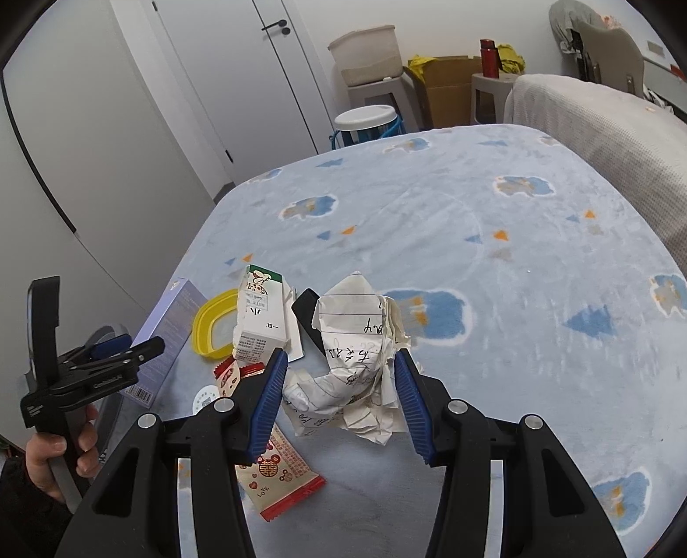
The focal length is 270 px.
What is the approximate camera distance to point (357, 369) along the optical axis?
0.102 m

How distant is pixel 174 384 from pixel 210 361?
5.4 cm

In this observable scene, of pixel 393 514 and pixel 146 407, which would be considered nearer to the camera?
pixel 393 514

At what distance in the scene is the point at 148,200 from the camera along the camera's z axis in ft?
2.073

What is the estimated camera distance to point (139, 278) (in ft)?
1.939

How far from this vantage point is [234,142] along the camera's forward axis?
1637 mm

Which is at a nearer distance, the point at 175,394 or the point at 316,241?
the point at 175,394

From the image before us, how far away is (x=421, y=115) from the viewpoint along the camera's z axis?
1.290 metres

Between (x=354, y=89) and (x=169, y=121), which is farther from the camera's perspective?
(x=169, y=121)

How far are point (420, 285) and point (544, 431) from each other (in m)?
0.173

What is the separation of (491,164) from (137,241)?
84.3cm

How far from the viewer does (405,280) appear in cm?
23.0

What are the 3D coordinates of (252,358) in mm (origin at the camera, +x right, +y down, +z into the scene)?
(-71, 61, 194)

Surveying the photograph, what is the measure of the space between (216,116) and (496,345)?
6.626 feet

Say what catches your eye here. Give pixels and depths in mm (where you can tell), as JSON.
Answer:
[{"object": "covered sofa", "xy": [604, 121]}, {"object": "red-and-cream snack wrapper", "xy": [275, 471], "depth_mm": 129}, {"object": "torn milk carton", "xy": [258, 314], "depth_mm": 204}, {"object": "black band", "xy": [308, 318]}]

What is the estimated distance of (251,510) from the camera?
0.421 feet

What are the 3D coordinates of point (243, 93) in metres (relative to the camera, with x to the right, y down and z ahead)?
(-0.647, -1.217, 1.359)

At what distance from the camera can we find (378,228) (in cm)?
28.9
